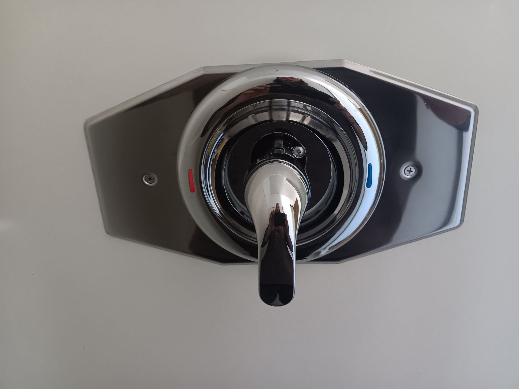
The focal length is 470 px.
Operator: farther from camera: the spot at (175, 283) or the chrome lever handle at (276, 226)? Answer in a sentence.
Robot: I'd go with the spot at (175, 283).
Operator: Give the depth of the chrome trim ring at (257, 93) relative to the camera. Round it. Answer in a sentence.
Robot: It's about 37 cm away.
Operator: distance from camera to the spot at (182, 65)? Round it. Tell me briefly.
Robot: About 38 cm.
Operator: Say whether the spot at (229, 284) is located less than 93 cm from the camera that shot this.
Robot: yes
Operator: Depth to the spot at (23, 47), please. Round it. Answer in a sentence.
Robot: The camera is 39 cm from the spot at (23, 47).
